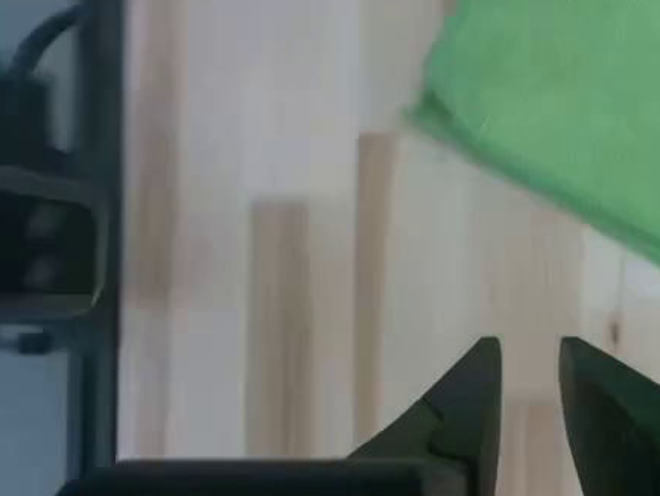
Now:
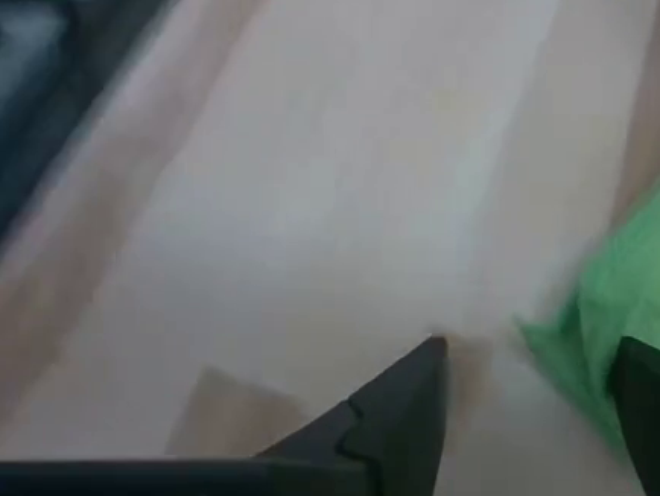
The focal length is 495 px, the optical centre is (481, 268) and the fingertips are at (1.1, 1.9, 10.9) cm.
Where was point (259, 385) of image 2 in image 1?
[285, 196]
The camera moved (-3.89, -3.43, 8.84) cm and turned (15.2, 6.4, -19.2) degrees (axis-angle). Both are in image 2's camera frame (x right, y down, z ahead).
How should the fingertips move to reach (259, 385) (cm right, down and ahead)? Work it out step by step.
Match in image 1: (285, 196)
Lens distortion: small
Corrected for the turn = (285, 196) rotated by (-15.2, -6.4, 19.2) degrees = (238, 254)
Shift in y = 254 - 385 = -131 px
Pixels from centre = 254 - 268 = -14 px
Depth = (focal length · move down - pixels from centre · move ahead) / shift = (495 · (-3.43) - (-14) · 8.84) / (-131) = (-1697.85 - (-123.76)) / (-131) = -1574.09 / (-131) = 12.0 cm
Right of the camera = (x - centre x) · depth / focal length = (259 - 481) · 12.0 / 495 = -5.4 cm
Down from the camera = (y - centre y) · depth / focal length = (385 - 268) · 12.0 / 495 = 2.8 cm
Offset = (right, down, depth) - fingertips = (-5.4, 2.8, 12.0) - (1.1, 1.9, 10.9) = (-6.5, 0.9, 1.1) cm
If I closed now, would that point be between the fingertips? no
